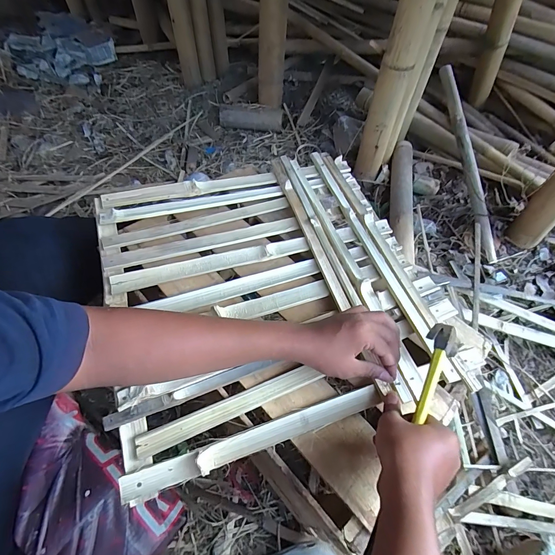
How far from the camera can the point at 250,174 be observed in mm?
692

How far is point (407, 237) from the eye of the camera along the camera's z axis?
3.313ft

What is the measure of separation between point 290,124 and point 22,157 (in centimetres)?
100.6

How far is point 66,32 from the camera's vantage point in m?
1.52

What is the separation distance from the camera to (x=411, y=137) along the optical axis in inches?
49.87

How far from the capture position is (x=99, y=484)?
18.05 inches

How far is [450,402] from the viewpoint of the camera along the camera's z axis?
457 millimetres

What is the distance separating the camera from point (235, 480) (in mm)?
684

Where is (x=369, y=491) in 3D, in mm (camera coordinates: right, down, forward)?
(111, 257, 389)

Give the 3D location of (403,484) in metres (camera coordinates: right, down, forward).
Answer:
(0.112, 0.183, 0.287)

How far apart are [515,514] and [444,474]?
1.816 ft

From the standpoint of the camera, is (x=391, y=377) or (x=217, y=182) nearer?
(x=391, y=377)

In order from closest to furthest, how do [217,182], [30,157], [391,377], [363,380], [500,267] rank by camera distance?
[391,377], [363,380], [217,182], [500,267], [30,157]

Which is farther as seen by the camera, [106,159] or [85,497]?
[106,159]

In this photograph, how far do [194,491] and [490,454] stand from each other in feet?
2.12

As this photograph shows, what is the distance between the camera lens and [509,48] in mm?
1208

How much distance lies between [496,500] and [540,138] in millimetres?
1466

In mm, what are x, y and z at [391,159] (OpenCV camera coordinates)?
(421, -436, 1194)

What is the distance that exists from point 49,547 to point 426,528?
462mm

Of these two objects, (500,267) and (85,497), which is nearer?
(85,497)

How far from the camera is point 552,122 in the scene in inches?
52.67

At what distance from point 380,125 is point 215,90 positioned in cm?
82.3

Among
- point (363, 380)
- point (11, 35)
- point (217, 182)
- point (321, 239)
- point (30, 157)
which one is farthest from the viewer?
point (11, 35)
